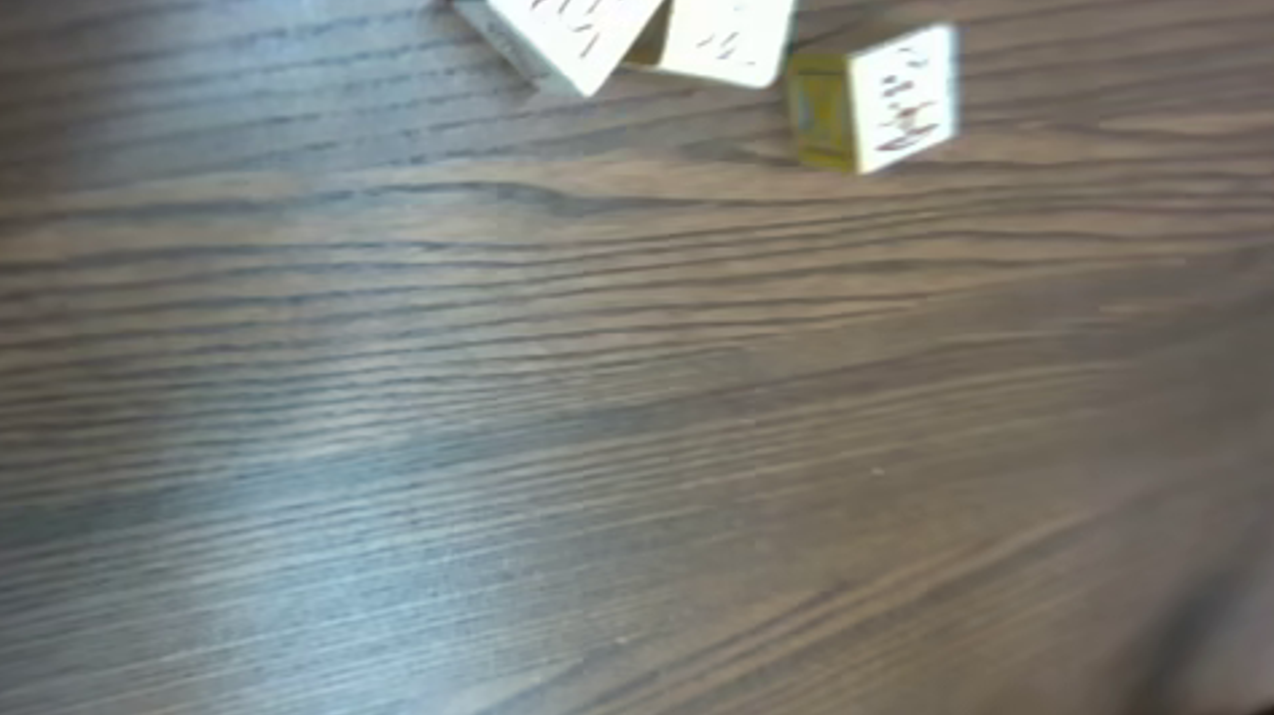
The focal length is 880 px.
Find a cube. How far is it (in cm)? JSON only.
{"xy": [718, 33], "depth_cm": 19.6}
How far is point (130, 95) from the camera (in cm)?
18.2
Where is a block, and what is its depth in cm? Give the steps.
Pixel: (872, 100)
Edge pixels: (791, 109), (955, 94)
Span in pixels = sqrt((955 - 791)^2 + (109 - 94)^2) = 165 px
True span: about 4.2 cm
Distance from the camera = focal length * true span / span in pixels = 880 * 4.2 / 165 = 22.4 cm
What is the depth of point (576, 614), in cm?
29.3
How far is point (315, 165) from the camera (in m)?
0.202
